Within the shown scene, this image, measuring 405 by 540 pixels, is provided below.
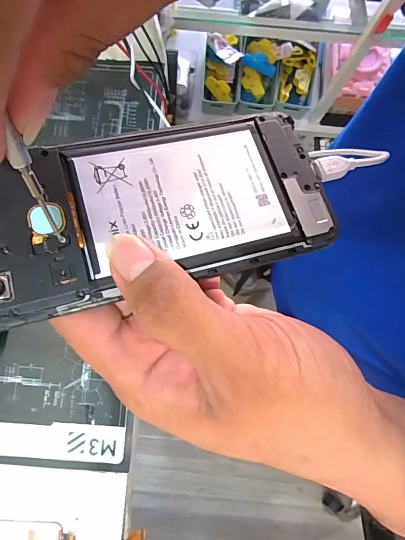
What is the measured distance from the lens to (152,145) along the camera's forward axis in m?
0.165

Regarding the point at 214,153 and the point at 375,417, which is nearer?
the point at 375,417

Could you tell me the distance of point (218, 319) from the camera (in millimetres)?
124

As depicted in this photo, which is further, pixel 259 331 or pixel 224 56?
pixel 224 56

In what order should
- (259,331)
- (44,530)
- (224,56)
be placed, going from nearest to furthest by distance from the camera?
(259,331) → (44,530) → (224,56)

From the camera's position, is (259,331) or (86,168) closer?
(259,331)

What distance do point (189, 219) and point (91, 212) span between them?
41 mm

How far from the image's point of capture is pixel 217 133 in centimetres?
17.6

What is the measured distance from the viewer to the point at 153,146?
16.5cm

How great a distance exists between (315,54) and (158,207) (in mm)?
1130

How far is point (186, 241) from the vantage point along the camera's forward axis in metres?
0.155

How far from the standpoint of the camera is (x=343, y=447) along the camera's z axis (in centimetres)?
13.5

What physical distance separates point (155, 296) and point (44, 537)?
1.613 ft

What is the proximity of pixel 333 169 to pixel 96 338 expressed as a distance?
0.133 m

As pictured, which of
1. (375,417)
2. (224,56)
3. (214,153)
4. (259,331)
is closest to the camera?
(259,331)

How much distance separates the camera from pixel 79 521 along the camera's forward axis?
46.8 cm

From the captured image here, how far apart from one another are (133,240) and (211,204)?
42 mm

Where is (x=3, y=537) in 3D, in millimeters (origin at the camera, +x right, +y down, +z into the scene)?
(-240, 321, 453)

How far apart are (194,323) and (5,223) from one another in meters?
0.083

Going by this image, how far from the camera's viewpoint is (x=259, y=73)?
1.038m

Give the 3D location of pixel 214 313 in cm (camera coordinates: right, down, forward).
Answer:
(0.4, 1.4, 12.4)

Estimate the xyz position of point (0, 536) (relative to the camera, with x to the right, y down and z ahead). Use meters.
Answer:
(-0.244, 0.321, 0.454)

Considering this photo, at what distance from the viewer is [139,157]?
162 mm
